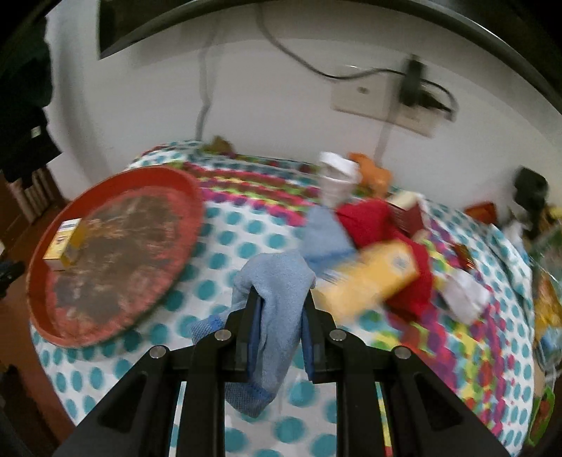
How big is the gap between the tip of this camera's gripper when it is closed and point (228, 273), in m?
0.11

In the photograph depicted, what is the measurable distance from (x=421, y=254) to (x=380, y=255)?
0.190 ft

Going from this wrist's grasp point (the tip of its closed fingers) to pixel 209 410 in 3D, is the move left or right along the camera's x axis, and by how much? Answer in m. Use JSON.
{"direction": "left", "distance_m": 0.020}

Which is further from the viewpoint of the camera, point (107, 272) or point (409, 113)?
point (409, 113)

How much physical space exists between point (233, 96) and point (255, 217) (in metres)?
0.25

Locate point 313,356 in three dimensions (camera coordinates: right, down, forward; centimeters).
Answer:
(1.2, 4.2, 6.8)

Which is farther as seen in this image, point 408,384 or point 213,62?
point 213,62

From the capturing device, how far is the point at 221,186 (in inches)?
13.38

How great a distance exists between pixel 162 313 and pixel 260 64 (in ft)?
1.30

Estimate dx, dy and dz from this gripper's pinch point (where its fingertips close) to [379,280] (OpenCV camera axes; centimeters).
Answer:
(7.7, -0.3, 2.8)

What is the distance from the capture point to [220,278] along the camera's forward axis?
0.22 m

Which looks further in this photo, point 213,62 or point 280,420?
point 213,62

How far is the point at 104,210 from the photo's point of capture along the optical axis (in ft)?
0.98

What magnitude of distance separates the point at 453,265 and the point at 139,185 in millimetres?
538

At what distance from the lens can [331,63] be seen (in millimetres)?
248

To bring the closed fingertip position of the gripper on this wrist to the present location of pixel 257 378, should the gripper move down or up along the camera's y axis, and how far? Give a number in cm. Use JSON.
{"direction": "down", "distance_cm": 3.2}

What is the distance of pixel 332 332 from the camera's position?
8.0 centimetres

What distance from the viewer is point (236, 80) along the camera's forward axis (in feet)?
1.04

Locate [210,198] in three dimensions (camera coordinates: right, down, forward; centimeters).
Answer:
(-10.6, -6.0, 31.5)

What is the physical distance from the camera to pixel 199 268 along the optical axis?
0.746 ft

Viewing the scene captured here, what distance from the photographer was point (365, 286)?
0.16 metres

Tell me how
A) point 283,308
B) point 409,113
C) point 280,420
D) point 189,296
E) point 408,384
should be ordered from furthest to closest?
point 409,113
point 189,296
point 280,420
point 283,308
point 408,384

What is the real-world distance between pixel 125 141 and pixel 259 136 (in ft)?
1.60

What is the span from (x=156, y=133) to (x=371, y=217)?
55.3 centimetres

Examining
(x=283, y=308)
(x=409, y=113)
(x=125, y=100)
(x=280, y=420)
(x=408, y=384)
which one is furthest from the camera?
(x=125, y=100)

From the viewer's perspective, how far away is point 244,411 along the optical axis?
0.09m

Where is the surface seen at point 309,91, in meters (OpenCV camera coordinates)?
(0.048, -0.242, 0.296)
